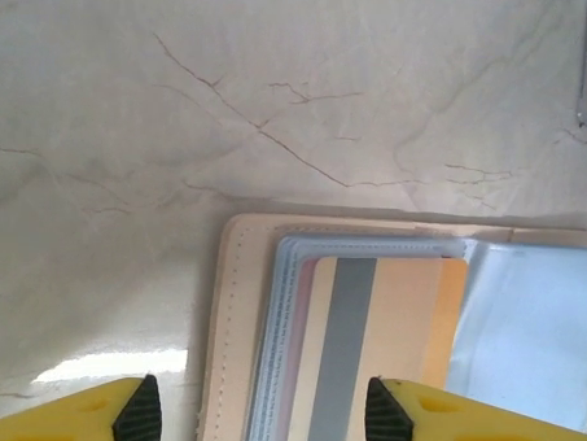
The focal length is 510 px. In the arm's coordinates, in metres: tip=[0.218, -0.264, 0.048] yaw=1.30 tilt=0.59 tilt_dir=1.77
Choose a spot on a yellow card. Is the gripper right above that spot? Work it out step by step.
Yellow card: pixel (404, 317)
Where the gripper would land: (192, 339)
Error right in the picture ≈ 0.060 m
Error up in the picture ≈ -0.004 m
Picture right, in the arm's axes = (cos(yaw), sin(yaw)) = (cos(1.30), sin(1.30)) = (0.267, 0.964)
Picture up, in the arm's axes = (-sin(yaw), cos(yaw)) = (-0.964, 0.267)
Move = error right × picture right + error up × picture up = 0.060 × (0.267, 0.964) + (-0.004) × (-0.964, 0.267) = (0.020, 0.057) m
Goal = tip + move = (0.218, -0.264) + (0.020, 0.057) = (0.238, -0.207) m
Length of the move = √(0.020² + 0.057²) = 0.060 m
Lined up (within 0.02 m)? 0.060 ≥ 0.02, so no
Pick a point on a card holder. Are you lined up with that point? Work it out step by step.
Card holder: pixel (235, 341)
Where the gripper would land: (192, 339)
Error right in the picture ≈ 0.011 m
Error up in the picture ≈ -0.003 m
Picture right, in the arm's axes = (cos(yaw), sin(yaw)) = (cos(1.30), sin(1.30)) = (0.267, 0.964)
Picture up, in the arm's axes = (-sin(yaw), cos(yaw)) = (-0.964, 0.267)
Move = error right × picture right + error up × picture up = 0.011 × (0.267, 0.964) + (-0.003) × (-0.964, 0.267) = (0.006, 0.010) m
Goal = tip + move = (0.218, -0.264) + (0.006, 0.010) = (0.224, -0.254) m
Length of the move = √(0.006² + 0.010²) = 0.012 m
Lined up (within 0.02 m)? 0.012 < 0.02, so yes
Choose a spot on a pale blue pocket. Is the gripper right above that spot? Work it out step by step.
Pale blue pocket: pixel (539, 328)
Where the gripper would land: (192, 339)
Error right in the picture ≈ 0.117 m
Error up in the picture ≈ -0.019 m (measured parallel to the ground, though from here the point appears above the landing spot)
Picture right, in the arm's axes = (cos(yaw), sin(yaw)) = (cos(1.30), sin(1.30)) = (0.267, 0.964)
Picture up, in the arm's axes = (-sin(yaw), cos(yaw)) = (-0.964, 0.267)
Move = error right × picture right + error up × picture up = 0.117 × (0.267, 0.964) + (-0.019) × (-0.964, 0.267) = (0.050, 0.108) m
Goal = tip + move = (0.218, -0.264) + (0.050, 0.108) = (0.268, -0.156) m
Length of the move = √(0.050² + 0.108²) = 0.119 m
Lined up (within 0.02 m)? 0.119 ≥ 0.02, so no
